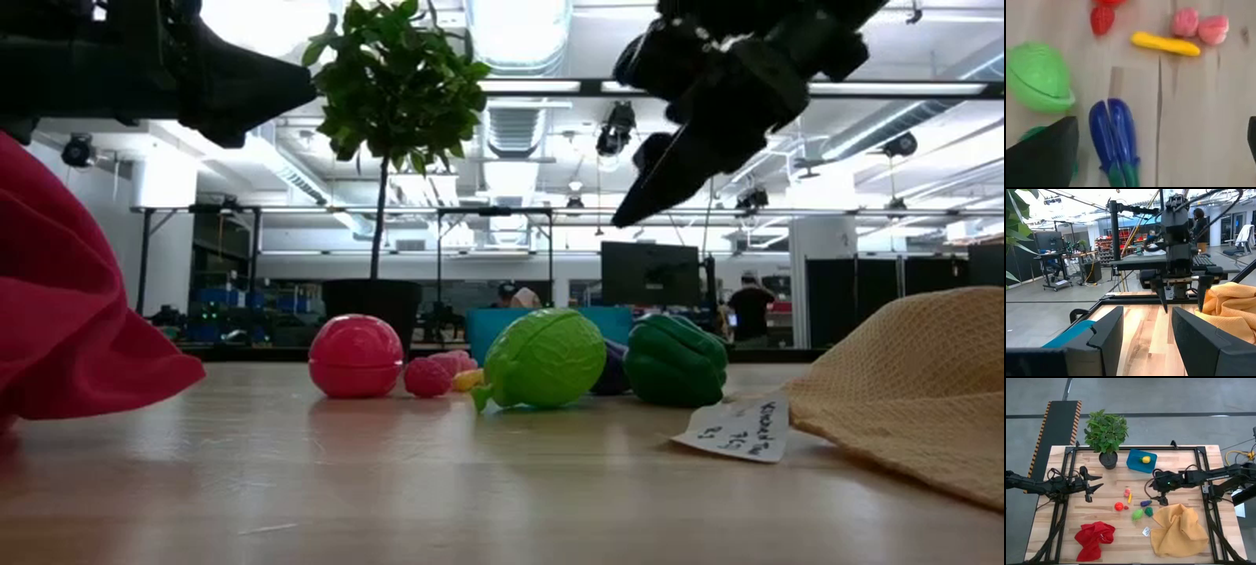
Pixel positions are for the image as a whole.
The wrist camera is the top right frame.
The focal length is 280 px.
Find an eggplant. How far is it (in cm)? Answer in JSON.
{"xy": [1114, 147], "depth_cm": 19.8}
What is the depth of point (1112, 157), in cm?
19.6
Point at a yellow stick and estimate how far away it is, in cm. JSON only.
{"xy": [1164, 43], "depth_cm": 25.6}
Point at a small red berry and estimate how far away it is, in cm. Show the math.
Location: (1101, 19)
Endpoints: (1102, 4), (1102, 35)
Span in the image = 35 − 4 = 31 px
Actual span ≈ 2.9 cm
Distance from the camera = focal length × actual span ÷ span in the image = 280 × 2.9 ÷ 31 = 26.2 cm
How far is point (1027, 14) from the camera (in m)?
0.282
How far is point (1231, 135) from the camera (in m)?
0.231
